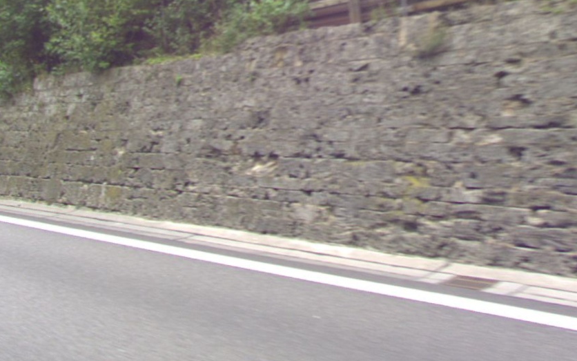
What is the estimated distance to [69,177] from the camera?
13.4m

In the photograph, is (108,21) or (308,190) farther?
(108,21)

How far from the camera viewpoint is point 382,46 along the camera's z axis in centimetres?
839

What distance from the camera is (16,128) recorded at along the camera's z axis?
1552cm

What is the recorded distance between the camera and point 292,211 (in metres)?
8.91

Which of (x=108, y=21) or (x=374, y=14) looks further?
(x=108, y=21)

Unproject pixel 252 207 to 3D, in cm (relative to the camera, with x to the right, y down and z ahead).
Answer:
(-49, 35, 953)

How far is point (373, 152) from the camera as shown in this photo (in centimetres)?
815

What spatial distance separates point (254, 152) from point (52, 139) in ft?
20.4

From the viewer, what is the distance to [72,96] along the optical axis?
14094mm

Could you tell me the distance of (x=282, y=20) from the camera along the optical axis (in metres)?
10.1

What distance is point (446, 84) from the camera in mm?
7593

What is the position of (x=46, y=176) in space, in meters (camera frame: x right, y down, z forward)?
(-4.77, -0.10, 14.10)

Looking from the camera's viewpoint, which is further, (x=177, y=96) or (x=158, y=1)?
(x=158, y=1)

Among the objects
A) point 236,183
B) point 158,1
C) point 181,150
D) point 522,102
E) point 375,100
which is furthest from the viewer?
point 158,1

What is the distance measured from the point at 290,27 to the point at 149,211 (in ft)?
12.1

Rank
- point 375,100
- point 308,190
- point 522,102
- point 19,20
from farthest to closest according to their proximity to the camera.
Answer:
point 19,20 → point 308,190 → point 375,100 → point 522,102

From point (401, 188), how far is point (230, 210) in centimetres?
291

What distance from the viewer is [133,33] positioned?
42.3 ft

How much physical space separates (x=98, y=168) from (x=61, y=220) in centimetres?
110

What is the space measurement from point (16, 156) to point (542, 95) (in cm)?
1199

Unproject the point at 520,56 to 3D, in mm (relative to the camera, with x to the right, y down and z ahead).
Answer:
(2436, -1256, 6987)

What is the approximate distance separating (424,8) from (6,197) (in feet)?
33.6
